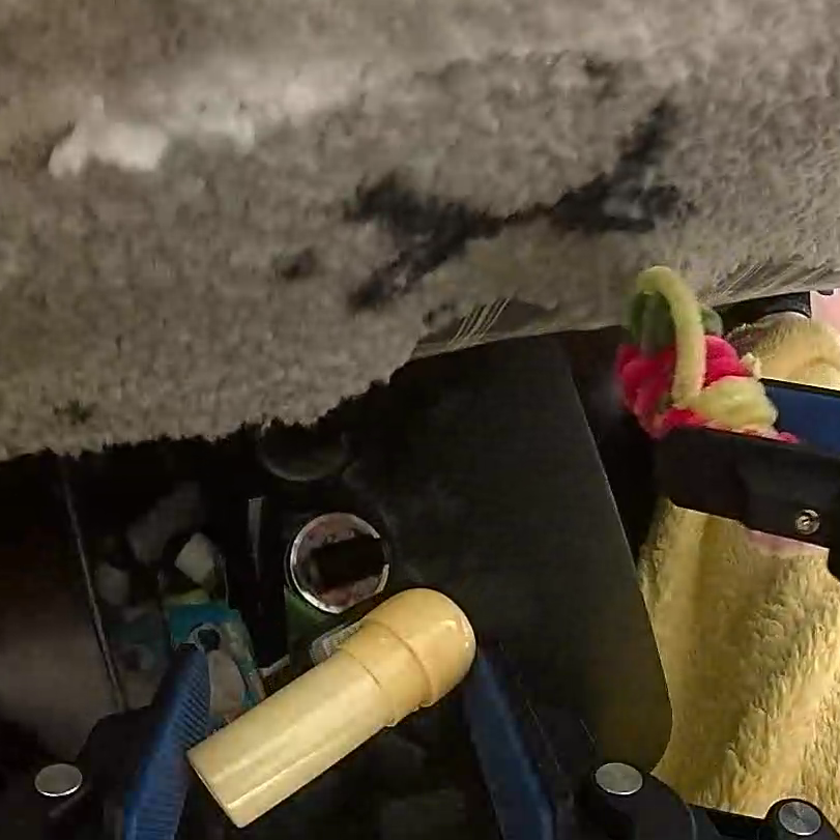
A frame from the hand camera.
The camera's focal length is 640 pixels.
The cream plastic tube at (336,706) is at a depth of 10 centimetres.
The grey fleece blanket at (237,142) lies at roughly 8 centimetres from the camera.
The segment joining the grey fleece blanket at (237,142) and the cream plastic tube at (336,706) has a length of 9 centimetres.
